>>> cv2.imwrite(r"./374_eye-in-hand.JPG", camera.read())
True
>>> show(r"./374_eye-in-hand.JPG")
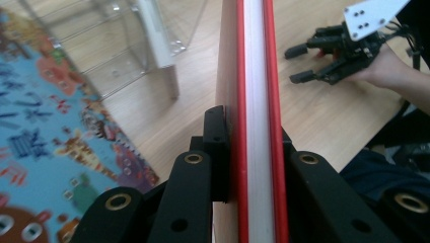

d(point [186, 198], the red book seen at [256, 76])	1.8 inches
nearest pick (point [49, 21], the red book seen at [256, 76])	the red book seen at [256, 76]
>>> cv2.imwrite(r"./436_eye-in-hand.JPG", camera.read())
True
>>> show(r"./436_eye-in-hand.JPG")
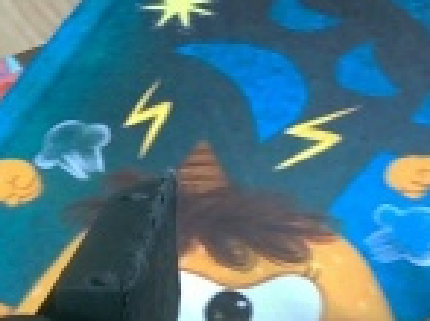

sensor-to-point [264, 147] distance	5.3 inches
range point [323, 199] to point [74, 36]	3.0 inches
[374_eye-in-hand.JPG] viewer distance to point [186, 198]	2.3 inches
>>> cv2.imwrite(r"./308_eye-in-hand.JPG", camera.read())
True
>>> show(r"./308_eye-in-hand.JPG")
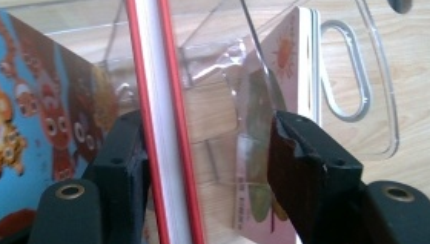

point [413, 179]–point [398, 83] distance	5.0 inches
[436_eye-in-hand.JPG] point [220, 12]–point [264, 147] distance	1.7 inches
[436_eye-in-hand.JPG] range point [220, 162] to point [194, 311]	1.3 inches
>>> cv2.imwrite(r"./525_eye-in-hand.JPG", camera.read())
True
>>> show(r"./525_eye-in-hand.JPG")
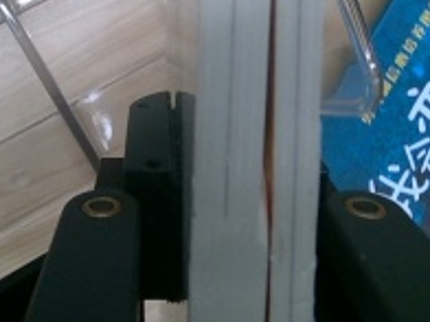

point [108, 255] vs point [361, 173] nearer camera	point [108, 255]
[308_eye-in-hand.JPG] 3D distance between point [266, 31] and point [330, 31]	6.4 inches
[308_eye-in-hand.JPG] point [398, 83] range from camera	18.5 inches
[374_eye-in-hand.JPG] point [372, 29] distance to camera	11.7 inches
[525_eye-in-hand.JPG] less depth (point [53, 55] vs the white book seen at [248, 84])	the white book seen at [248, 84]
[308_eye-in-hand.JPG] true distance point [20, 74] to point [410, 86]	19.3 inches
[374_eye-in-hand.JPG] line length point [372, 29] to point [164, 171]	13.8 inches
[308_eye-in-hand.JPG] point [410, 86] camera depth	18.9 inches
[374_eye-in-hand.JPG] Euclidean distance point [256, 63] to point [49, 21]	14.4 inches
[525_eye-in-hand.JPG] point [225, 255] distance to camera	2.6 inches
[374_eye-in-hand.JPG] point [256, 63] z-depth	3.1 inches
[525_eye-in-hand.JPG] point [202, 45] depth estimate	2.4 inches
